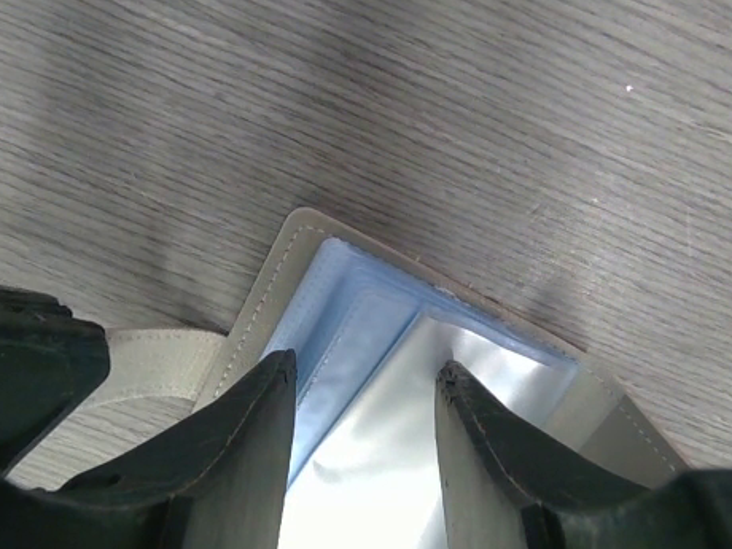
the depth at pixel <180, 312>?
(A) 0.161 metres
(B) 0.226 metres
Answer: (A)
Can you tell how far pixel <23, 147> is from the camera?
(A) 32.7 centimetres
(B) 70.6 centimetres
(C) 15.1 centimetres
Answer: (C)
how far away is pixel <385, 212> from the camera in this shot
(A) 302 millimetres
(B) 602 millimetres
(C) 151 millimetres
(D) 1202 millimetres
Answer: (C)
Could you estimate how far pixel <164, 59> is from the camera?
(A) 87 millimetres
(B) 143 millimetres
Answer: (B)
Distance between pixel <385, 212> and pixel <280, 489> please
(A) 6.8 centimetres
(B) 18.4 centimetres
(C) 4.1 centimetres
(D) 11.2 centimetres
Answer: (A)
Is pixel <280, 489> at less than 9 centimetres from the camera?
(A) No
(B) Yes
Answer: (A)
